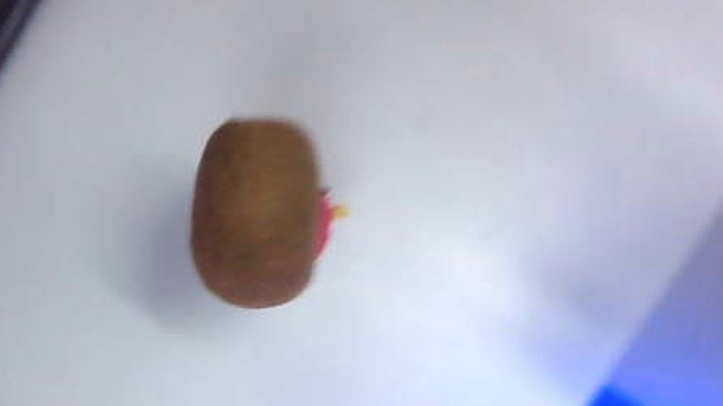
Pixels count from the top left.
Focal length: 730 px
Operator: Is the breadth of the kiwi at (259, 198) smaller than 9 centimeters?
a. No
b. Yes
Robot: b.
